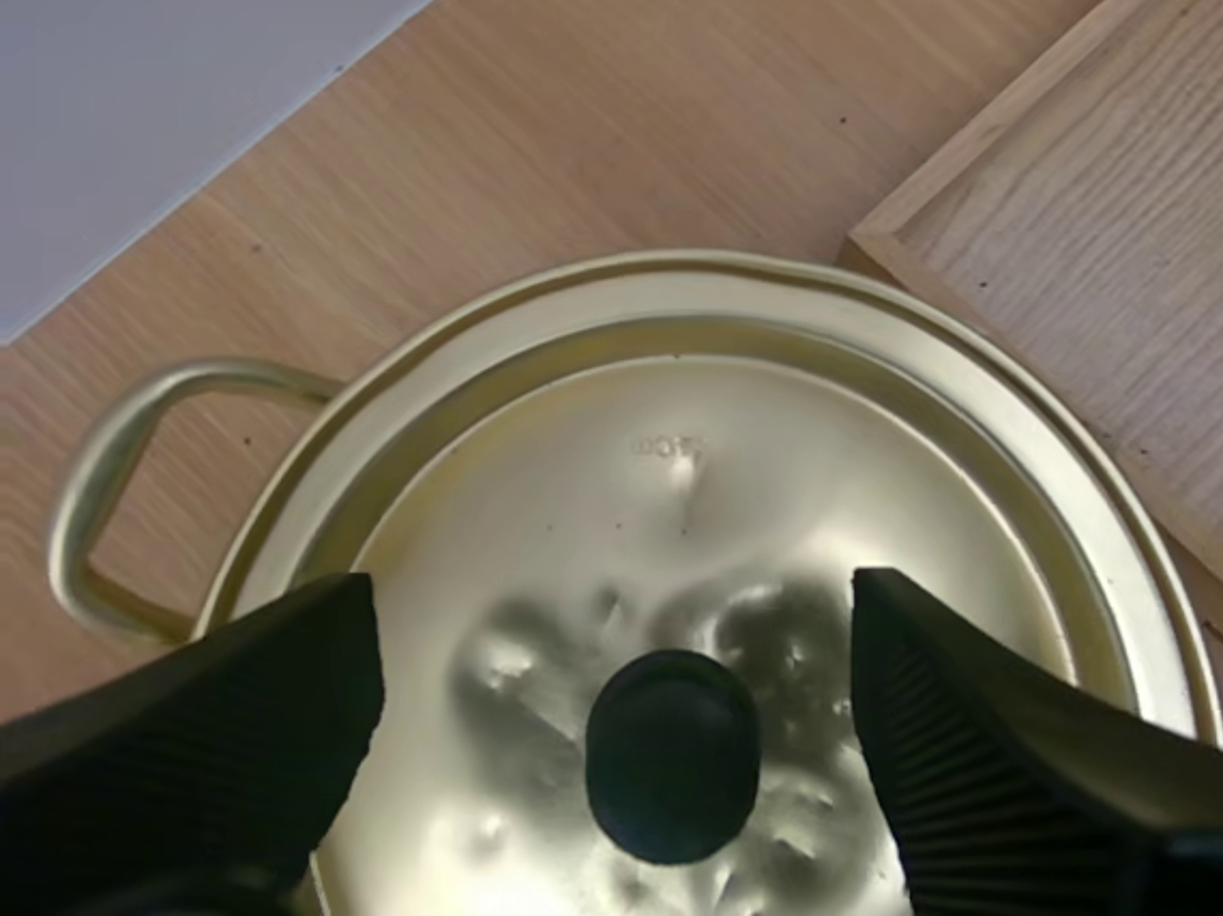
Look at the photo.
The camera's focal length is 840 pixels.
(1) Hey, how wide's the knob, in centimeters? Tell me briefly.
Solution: About 2.3 cm.
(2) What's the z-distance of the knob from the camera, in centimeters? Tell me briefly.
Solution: Depth: 10.9 cm.
